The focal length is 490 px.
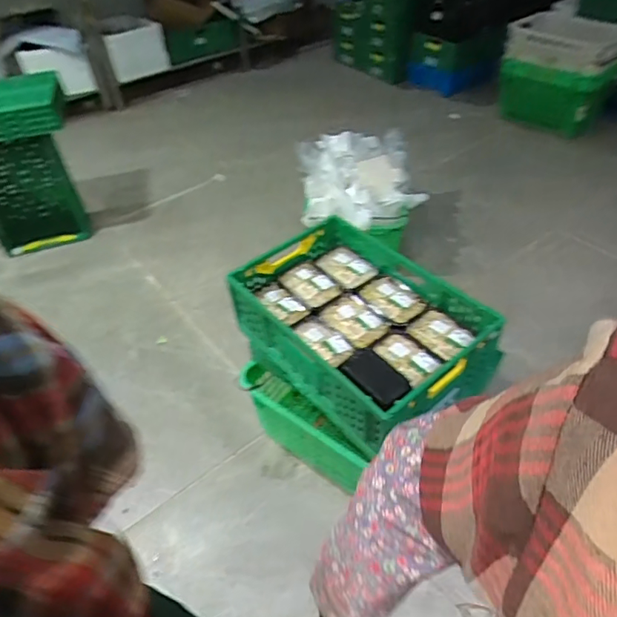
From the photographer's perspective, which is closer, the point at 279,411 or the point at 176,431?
the point at 279,411

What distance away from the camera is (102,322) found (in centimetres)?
200.9

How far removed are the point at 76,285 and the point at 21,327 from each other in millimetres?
2135

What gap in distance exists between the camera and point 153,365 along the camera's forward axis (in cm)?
183.3

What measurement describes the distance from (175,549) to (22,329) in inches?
51.71

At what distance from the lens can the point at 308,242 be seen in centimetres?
145.6

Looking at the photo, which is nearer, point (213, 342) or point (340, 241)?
point (340, 241)

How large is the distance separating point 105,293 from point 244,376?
100.0 cm

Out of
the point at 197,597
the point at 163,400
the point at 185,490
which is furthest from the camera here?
the point at 163,400

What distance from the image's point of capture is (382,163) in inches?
83.63

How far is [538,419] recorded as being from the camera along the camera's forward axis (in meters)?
0.223

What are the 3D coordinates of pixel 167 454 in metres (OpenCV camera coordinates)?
(-0.454, 0.470, 1.565)

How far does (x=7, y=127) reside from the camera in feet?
6.166

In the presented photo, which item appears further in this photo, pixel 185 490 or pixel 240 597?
pixel 185 490

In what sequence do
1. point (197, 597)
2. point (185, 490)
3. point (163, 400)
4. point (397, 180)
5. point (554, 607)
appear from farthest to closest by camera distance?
point (397, 180) → point (163, 400) → point (185, 490) → point (197, 597) → point (554, 607)

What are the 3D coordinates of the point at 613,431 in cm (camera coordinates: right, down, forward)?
(11.7, 4.7, 18.7)

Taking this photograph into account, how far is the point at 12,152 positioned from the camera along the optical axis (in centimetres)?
214.5

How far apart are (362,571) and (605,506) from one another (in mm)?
339

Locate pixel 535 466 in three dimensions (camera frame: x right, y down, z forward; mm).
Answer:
(102, 71, 219)

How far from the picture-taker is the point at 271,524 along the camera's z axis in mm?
1399

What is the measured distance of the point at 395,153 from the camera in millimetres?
2272

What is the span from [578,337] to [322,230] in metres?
1.083

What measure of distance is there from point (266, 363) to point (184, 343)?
0.631 m
